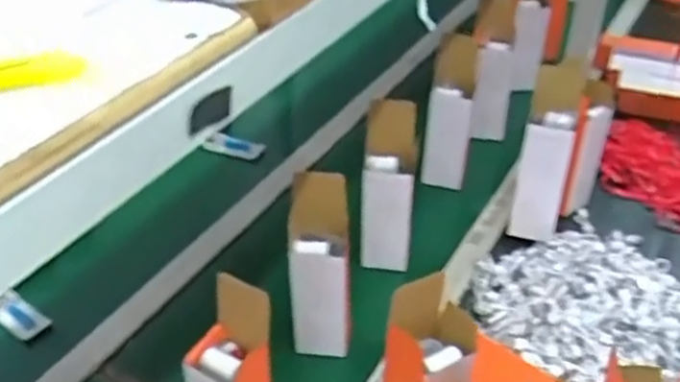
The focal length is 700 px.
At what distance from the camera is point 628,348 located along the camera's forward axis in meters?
0.85

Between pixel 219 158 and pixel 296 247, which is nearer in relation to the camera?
pixel 296 247

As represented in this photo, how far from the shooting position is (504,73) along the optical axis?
4.716ft

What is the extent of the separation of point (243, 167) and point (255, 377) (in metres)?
0.61

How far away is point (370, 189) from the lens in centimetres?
96.0

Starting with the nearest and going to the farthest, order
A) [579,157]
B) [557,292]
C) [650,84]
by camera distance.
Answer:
[557,292] → [579,157] → [650,84]

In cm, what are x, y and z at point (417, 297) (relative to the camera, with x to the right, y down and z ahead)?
(7.5, 10.3, 68.1)

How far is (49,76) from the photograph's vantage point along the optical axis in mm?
362

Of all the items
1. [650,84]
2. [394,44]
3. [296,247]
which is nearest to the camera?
[296,247]

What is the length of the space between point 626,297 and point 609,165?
339mm

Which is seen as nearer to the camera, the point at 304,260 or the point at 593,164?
the point at 304,260

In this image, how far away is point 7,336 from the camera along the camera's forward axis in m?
0.95

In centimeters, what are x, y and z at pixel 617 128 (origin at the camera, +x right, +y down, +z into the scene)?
(48.7, -11.0, 123.6)

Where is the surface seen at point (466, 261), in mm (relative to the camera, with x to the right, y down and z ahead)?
(190, 106, 1058)

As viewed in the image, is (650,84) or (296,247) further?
(650,84)

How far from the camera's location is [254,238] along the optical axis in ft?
3.43

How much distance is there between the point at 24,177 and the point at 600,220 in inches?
37.77

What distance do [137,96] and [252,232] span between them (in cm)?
69.6

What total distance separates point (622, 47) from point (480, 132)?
33.0 centimetres

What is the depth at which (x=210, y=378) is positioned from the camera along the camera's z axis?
683 millimetres

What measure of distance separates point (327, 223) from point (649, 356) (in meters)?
0.41

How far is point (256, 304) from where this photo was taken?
2.256 ft

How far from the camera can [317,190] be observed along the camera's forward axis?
818mm
